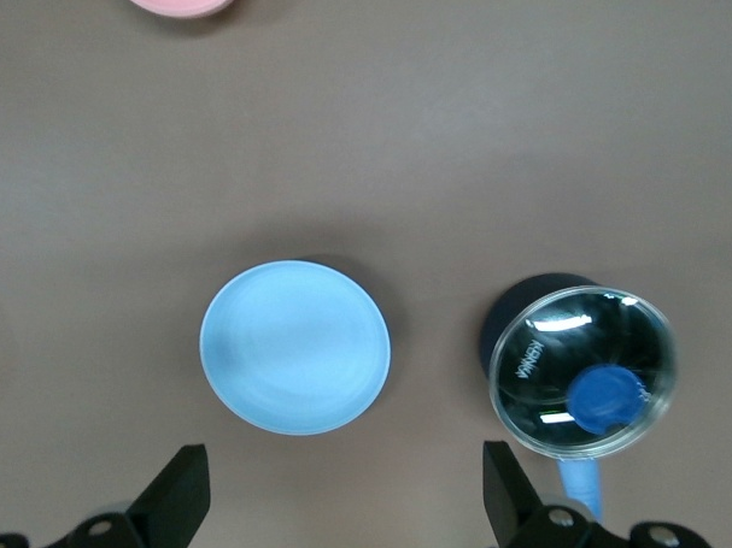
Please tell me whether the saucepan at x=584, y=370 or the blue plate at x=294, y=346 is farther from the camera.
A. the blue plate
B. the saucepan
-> A. the blue plate
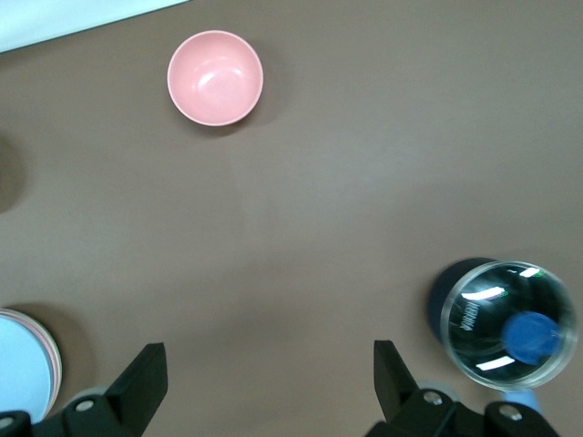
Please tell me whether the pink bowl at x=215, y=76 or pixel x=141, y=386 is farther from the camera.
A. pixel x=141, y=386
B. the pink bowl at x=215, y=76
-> B. the pink bowl at x=215, y=76
